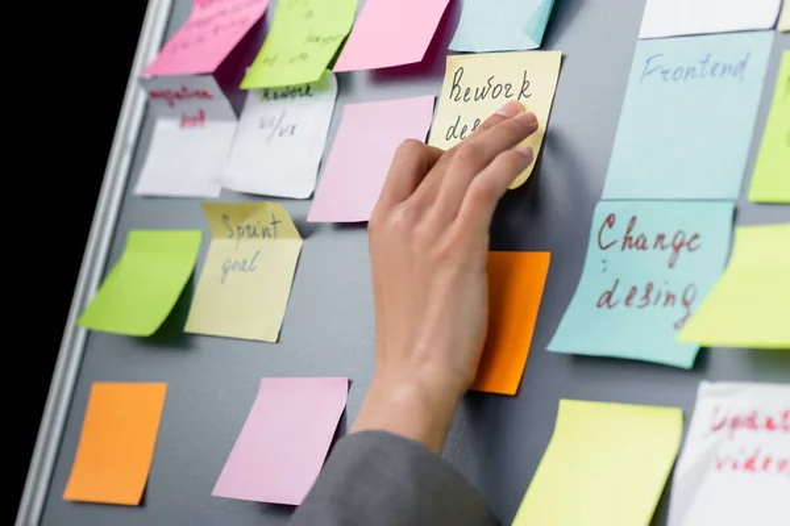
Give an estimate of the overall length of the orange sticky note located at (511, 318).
close to 3 inches
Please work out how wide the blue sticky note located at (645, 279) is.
I'd estimate 3 inches.
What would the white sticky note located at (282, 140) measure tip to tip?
close to 3 inches
